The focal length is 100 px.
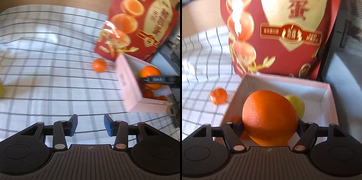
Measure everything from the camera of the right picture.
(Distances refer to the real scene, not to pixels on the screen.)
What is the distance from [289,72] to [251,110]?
0.15 metres

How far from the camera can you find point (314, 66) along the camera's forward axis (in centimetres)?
21.8

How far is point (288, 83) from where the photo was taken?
0.22 meters

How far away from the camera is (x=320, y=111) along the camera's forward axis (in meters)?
0.23

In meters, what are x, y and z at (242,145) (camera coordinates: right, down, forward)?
(-0.019, 0.036, 0.058)

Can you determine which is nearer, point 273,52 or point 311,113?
point 273,52

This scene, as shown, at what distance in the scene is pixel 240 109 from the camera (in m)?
0.21

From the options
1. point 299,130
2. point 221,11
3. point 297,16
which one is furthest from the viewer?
point 221,11

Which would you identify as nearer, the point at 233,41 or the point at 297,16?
the point at 297,16

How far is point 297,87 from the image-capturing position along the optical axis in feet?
0.74

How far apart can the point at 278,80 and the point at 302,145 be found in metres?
0.18

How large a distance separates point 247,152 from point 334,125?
7.8cm

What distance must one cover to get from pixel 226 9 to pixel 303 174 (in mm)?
289

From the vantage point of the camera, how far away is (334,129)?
0.07 meters

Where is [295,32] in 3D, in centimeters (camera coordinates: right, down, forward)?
(4.3, -10.6, 16.6)

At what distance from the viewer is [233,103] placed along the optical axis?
0.18 meters

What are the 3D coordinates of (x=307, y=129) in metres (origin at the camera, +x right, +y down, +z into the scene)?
(0.030, 0.033, 0.078)

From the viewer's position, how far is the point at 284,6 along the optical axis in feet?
0.45

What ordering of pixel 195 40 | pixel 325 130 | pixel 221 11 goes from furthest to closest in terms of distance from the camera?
pixel 195 40 > pixel 221 11 > pixel 325 130

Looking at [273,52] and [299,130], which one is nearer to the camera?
[299,130]

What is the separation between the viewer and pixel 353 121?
130 millimetres

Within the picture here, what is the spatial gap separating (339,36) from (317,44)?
10.6 cm

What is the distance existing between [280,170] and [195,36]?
0.45 metres
